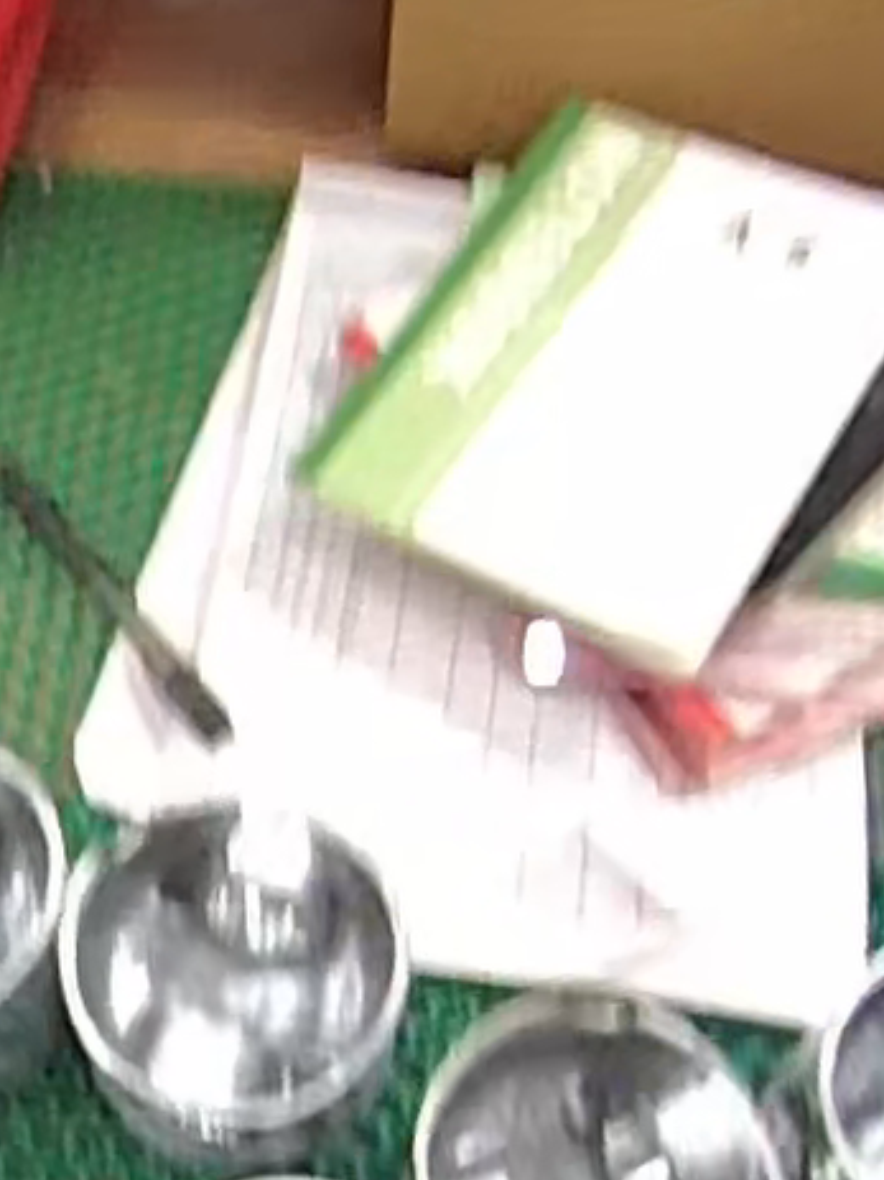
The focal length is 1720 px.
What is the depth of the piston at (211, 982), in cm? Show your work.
Endpoints: (234, 798), (232, 1169)
True size ≈ 10.1 cm
Apparent size = √((234 − 232)² + (1169 − 798)²) = 371 px
Depth = focal length × true size ÷ apparent size = 1720 × 10.1 ÷ 371 = 46.8 cm
